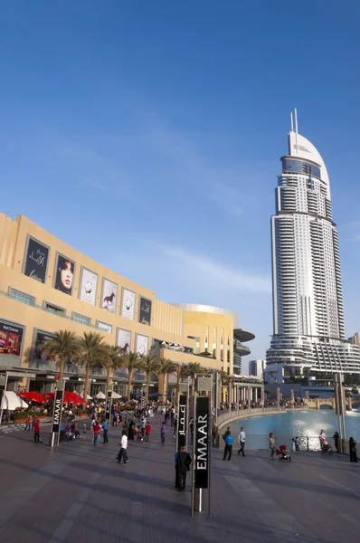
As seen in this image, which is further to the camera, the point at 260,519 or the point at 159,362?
the point at 159,362

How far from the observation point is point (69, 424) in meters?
27.7

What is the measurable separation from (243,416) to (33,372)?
124ft

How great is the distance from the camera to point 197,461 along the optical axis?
39.8ft

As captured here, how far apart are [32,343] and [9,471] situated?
3616cm

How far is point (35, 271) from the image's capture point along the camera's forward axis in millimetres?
56594

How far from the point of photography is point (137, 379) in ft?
261

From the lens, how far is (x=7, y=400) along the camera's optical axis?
95.2ft

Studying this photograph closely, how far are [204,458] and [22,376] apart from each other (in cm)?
3664

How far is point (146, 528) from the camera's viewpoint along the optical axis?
1023 cm

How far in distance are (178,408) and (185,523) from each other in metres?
9.01

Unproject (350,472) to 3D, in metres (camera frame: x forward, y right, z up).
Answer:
(19.88, 8.08, -9.54)

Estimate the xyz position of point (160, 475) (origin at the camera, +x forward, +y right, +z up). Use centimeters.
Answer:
(1717, -80, -835)

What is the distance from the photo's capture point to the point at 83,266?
6862 centimetres

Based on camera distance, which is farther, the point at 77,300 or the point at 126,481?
the point at 77,300

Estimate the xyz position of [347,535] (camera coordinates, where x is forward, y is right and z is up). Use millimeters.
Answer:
(10305, 4122, -6477)

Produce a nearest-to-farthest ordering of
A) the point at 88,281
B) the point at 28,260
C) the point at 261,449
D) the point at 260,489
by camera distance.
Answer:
the point at 260,489 → the point at 261,449 → the point at 28,260 → the point at 88,281

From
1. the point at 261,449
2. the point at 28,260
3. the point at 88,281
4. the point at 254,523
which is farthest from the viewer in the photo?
the point at 88,281

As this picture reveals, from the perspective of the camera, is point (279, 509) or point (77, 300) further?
point (77, 300)

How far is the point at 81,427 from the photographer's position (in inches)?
1390

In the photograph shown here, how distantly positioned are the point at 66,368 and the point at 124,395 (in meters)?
23.1

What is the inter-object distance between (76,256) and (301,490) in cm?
5660

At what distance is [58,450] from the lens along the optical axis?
22.9 meters
